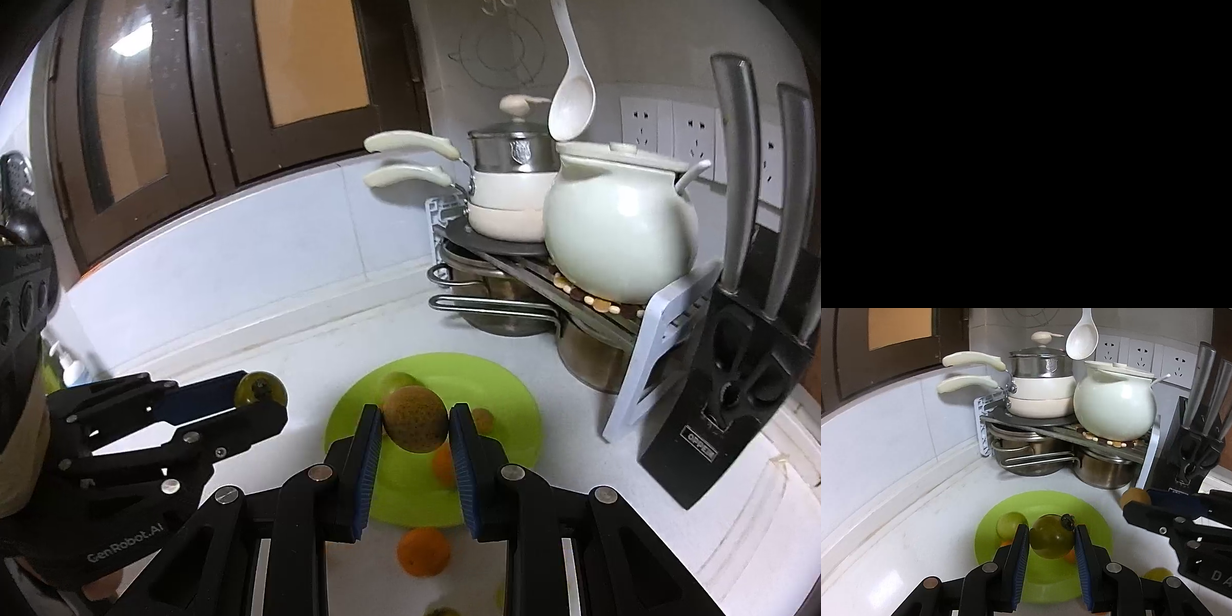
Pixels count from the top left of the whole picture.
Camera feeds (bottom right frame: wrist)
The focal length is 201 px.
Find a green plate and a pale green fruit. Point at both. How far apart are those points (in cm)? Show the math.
Green plate: pixel (1088, 519), depth ≈ 34.9 cm
Pale green fruit: pixel (1010, 524), depth ≈ 29.2 cm
Offset across the image ≈ 12.8 cm
Depth offset = 34.9 - 29.2 = 5.7 cm
Straight-line distance = sqrt(offset across the image^2 + depth offset^2) = sqrt(12.8^2 + 5.7^2) = 14.0 cm
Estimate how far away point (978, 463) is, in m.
0.51
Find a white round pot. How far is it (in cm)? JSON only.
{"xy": [1114, 408], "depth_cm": 29.1}
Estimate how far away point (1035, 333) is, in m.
0.35
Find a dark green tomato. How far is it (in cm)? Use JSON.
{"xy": [1051, 537], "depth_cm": 11.0}
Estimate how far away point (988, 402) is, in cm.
45.0
